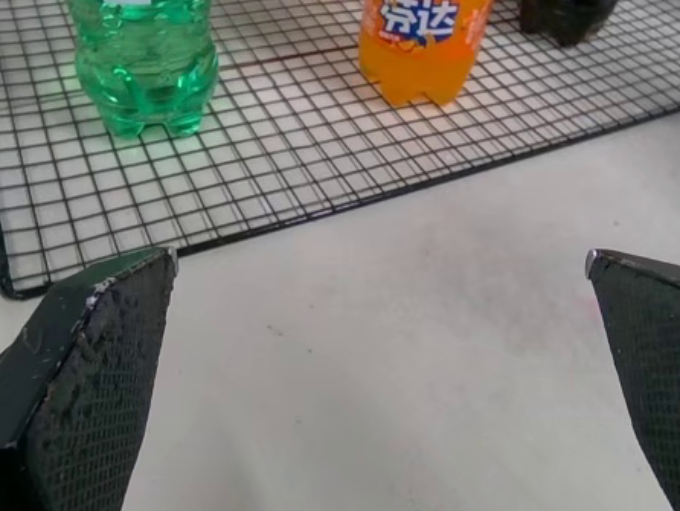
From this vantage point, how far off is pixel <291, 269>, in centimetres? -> 22.9 centimetres or so.
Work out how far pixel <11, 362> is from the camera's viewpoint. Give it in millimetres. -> 65 millimetres from the camera.
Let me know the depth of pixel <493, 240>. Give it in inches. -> Its depth is about 10.0 inches.
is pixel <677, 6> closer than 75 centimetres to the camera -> Yes.
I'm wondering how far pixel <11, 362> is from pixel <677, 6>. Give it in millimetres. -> Somewhere around 495 millimetres.
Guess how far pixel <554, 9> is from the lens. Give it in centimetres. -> Roughly 34.7 centimetres from the viewpoint.
